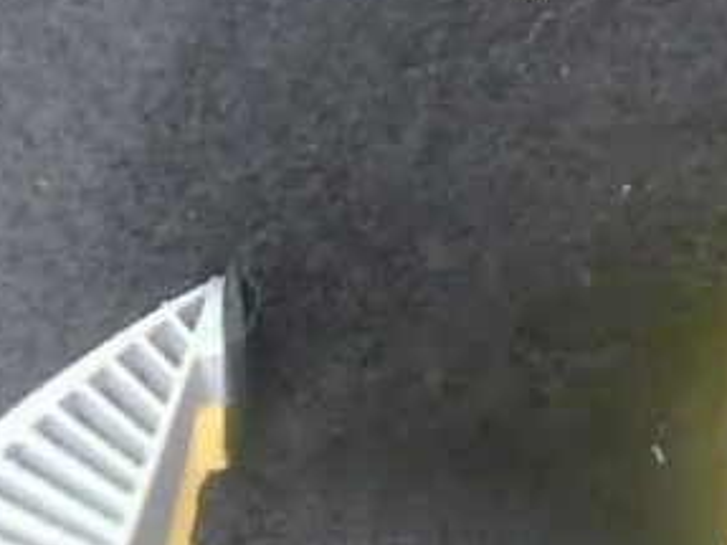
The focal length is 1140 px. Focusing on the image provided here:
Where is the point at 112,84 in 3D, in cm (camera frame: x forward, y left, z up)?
(12.4, 2.7, 2.0)

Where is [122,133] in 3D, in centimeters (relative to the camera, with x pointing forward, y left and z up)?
(12.5, 2.6, 1.5)

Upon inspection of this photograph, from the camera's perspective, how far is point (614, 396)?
13.0 cm

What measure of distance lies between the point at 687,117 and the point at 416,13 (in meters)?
0.031

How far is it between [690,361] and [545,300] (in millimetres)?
17

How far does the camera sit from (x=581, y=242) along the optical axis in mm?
126

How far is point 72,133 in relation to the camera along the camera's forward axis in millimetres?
126

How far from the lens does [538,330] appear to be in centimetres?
12.9

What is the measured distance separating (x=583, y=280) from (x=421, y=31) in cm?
3.3

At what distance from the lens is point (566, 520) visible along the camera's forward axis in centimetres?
13.4

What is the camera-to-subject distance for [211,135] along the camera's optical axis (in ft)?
0.409

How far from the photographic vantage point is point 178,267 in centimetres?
12.9

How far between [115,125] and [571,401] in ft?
0.195

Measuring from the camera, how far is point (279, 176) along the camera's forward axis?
0.126 meters

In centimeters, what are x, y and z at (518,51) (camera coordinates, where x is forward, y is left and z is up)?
(12.1, -1.7, 2.4)

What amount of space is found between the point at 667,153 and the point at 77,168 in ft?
0.212

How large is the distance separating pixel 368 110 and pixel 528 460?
4.4 cm

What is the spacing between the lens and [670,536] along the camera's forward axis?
0.438ft
